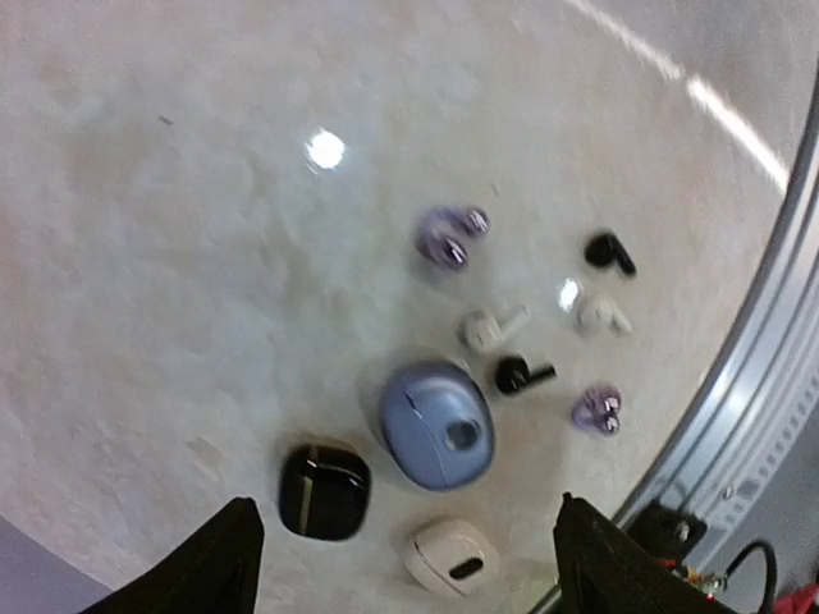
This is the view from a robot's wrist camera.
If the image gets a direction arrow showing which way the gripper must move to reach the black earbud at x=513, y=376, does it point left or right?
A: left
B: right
B
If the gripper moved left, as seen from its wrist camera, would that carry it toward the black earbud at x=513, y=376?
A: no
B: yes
A
